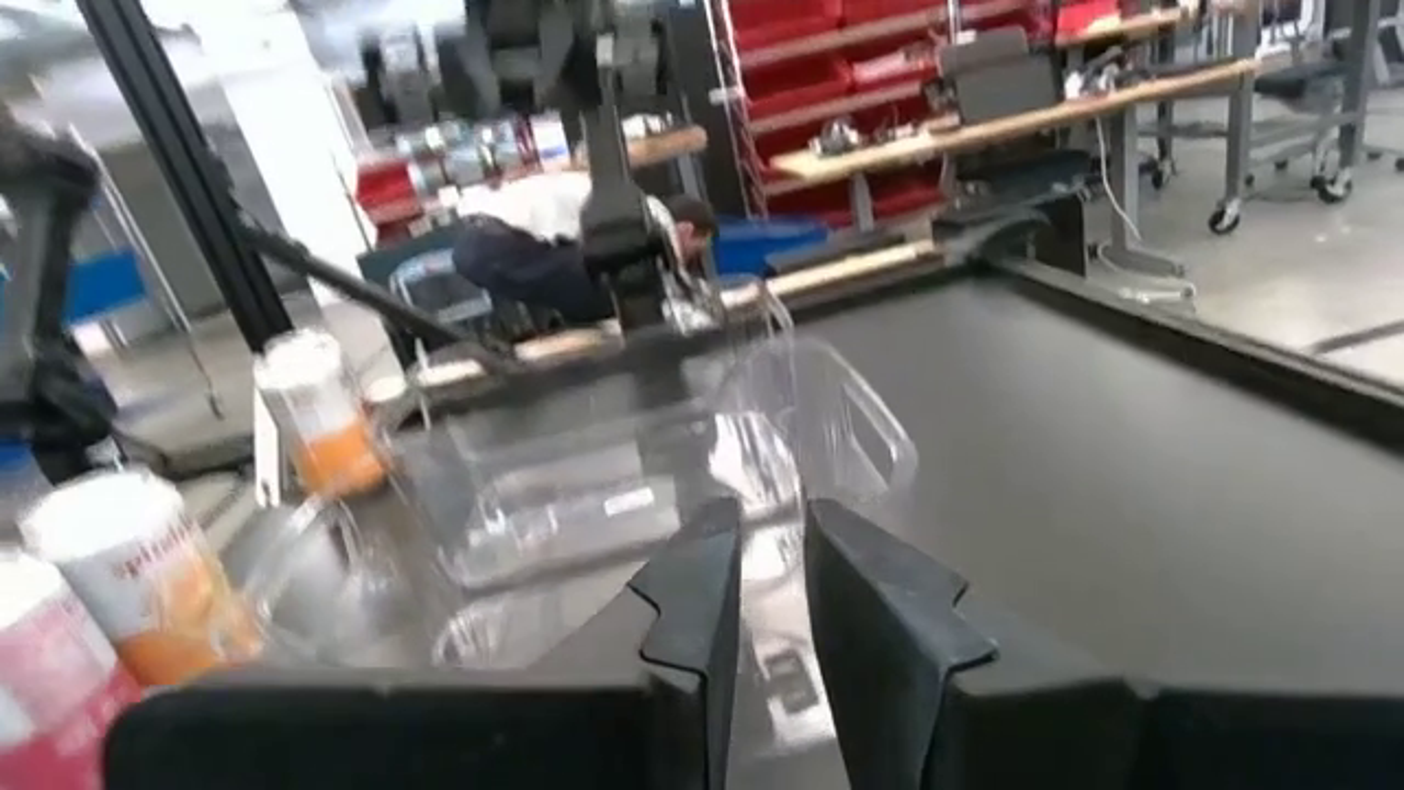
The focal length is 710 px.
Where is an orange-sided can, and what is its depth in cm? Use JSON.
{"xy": [303, 385], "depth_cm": 56.5}
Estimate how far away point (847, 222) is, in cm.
363.8
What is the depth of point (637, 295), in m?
0.685
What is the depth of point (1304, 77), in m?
3.468
